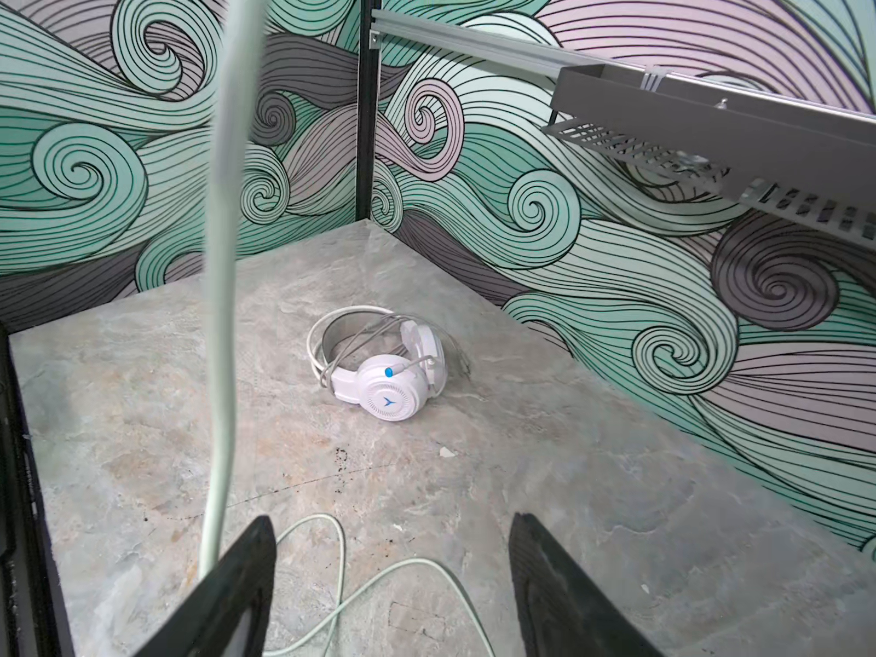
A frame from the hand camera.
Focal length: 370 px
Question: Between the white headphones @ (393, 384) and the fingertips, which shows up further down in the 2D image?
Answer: the fingertips

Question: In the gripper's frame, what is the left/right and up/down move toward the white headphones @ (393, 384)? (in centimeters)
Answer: 0.7 centimeters right; 18.8 centimeters down

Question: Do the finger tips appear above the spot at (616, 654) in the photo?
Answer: yes

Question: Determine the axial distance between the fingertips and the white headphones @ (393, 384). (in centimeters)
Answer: 32.3 centimeters

